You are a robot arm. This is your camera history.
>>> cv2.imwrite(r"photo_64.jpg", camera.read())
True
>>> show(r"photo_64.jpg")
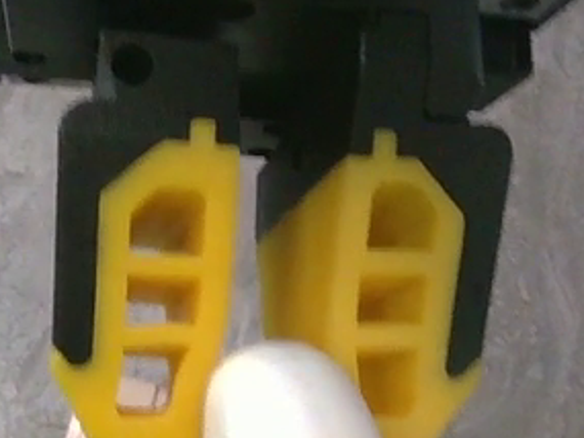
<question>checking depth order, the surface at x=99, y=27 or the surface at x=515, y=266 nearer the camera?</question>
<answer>The surface at x=99, y=27.</answer>
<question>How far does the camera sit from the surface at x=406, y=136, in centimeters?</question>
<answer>About 12.0 cm.</answer>
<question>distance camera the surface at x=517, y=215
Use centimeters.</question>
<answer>About 44.2 cm.</answer>
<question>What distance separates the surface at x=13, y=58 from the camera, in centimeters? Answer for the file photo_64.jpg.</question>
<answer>About 13.6 cm.</answer>
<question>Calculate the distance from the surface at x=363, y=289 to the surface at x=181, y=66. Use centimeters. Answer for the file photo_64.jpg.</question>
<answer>About 4.3 cm.</answer>
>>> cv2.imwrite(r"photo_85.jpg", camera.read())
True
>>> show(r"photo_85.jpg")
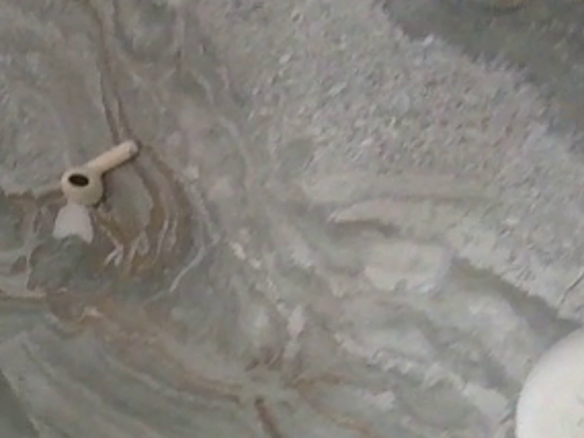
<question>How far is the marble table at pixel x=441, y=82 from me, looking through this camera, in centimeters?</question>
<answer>About 23.4 cm.</answer>
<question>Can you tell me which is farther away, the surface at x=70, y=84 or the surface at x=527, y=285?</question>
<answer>The surface at x=70, y=84.</answer>
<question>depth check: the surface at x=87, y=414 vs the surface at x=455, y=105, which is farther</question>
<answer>The surface at x=87, y=414.</answer>
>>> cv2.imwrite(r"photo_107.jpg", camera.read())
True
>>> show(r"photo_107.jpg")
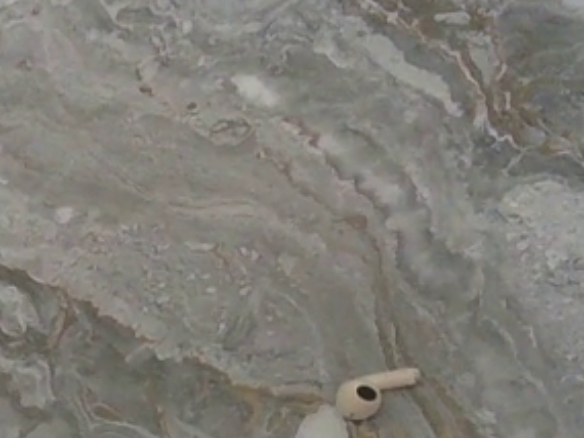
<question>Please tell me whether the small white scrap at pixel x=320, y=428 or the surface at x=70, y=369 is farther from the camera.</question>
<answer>The surface at x=70, y=369.</answer>
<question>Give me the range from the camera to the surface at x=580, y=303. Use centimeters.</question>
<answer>About 29.9 cm.</answer>
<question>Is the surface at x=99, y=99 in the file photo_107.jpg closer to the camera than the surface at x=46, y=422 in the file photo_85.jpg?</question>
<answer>No.</answer>
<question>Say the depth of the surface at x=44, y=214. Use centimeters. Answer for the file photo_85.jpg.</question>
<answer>About 30.8 cm.</answer>
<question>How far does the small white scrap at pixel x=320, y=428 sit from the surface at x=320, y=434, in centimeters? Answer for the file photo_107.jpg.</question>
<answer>About 0.2 cm.</answer>
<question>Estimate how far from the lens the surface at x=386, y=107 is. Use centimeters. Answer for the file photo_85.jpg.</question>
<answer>About 24.1 cm.</answer>
